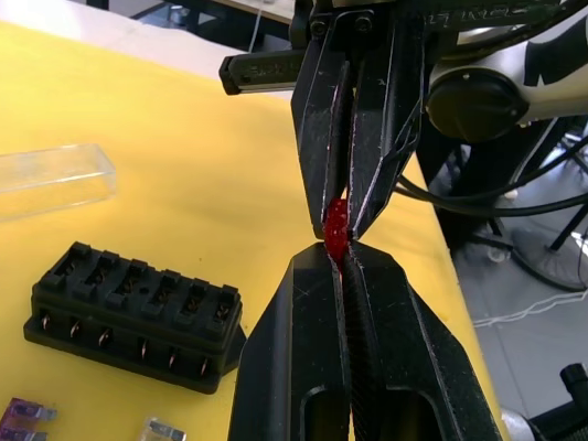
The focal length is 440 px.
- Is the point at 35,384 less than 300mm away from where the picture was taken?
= yes
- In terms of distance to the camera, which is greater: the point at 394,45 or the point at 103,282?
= point at 103,282
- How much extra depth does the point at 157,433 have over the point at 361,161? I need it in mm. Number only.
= 88
